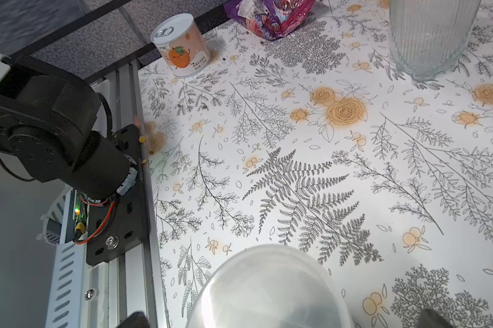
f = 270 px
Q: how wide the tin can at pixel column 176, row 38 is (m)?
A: The true width of the tin can at pixel column 176, row 38 is 0.069 metres.
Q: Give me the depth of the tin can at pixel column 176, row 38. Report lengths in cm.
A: From where the picture was taken, the tin can at pixel column 176, row 38 is about 41.1 centimetres away.
